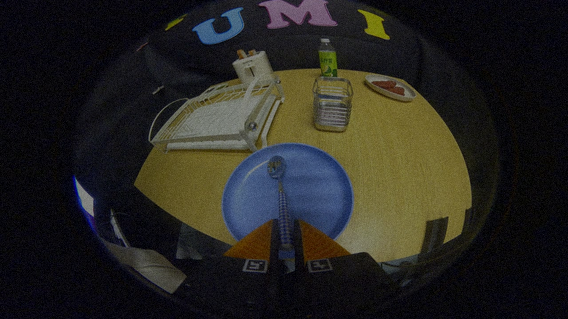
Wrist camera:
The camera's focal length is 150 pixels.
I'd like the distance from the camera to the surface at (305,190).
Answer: Maybe 20.5 cm.
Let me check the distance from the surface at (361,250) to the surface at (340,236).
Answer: My estimate is 4.3 cm.
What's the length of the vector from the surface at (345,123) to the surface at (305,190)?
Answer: My estimate is 16.8 cm.
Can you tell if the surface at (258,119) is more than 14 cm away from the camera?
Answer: yep
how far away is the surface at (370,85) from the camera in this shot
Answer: Maybe 34.7 cm.
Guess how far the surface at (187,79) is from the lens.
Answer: 63.9 cm.
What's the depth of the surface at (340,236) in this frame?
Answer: I'd estimate 17.2 cm.
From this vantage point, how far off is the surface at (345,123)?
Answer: I'd say 25.6 cm.
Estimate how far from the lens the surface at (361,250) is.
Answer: Around 14.6 cm.
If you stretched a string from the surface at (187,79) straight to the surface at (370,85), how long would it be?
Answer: Around 106.8 cm, point to point.
